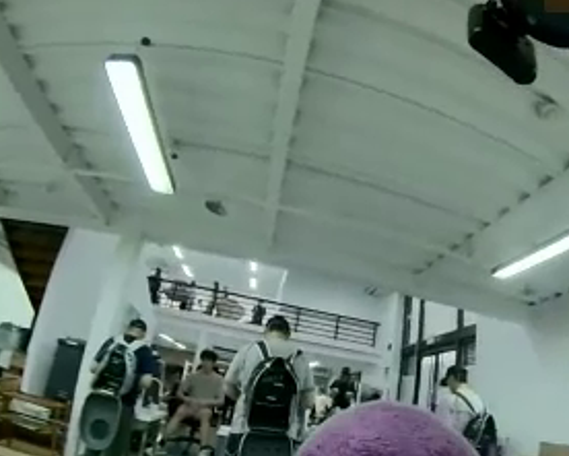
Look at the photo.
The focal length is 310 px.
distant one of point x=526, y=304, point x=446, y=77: Point x=526, y=304.
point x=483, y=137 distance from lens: 1.85m.
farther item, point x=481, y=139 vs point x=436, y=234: Point x=436, y=234.
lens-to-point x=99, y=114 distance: 2.30m.
